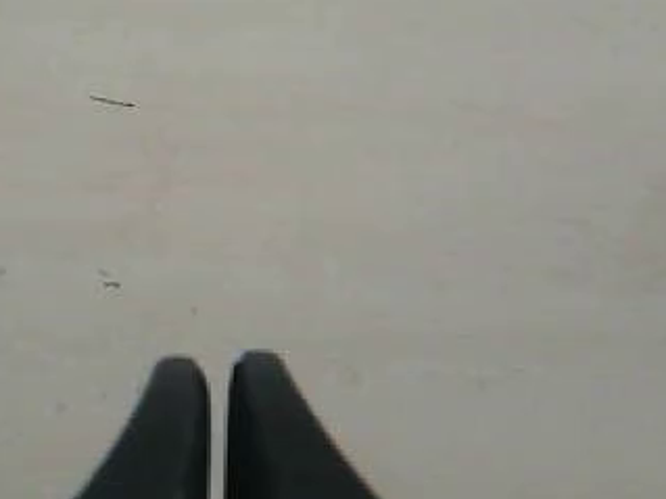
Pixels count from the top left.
Prompt: depth check: the point at (464, 378) beyond the point at (303, 437)? Yes or no?
Response: yes

Prompt: What's the z-distance of the point at (153, 337) from the camera, in inches? A rough figure will do. Reply in plain English.
Response: Looking through the camera, the point at (153, 337) is about 14 inches away.

Prompt: Quick one: depth of the point at (566, 418), in inches? A rough figure will do. Reply in plain English.
Response: The camera sees the point at (566, 418) at a depth of 13 inches.

